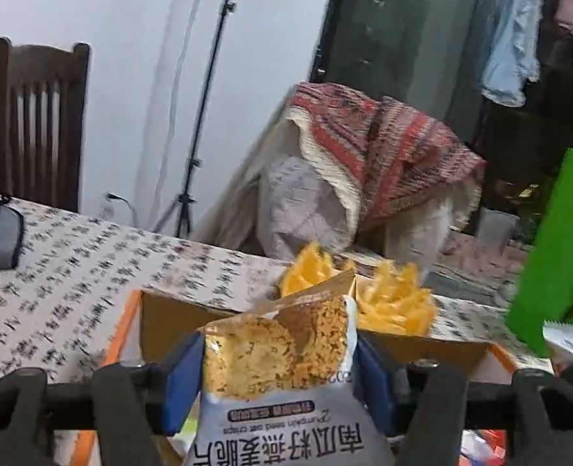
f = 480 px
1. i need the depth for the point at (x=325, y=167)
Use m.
Approximately 1.117 metres.
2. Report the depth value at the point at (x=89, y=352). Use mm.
Maybe 377 millimetres.
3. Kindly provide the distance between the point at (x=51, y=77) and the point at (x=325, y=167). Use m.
Roughly 0.647 metres.
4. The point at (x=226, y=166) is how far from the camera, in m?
The camera is 1.779 metres from the point at (x=226, y=166).
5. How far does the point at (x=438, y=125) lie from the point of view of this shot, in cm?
The depth is 120.4 centimetres.
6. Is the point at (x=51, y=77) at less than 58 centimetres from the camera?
no
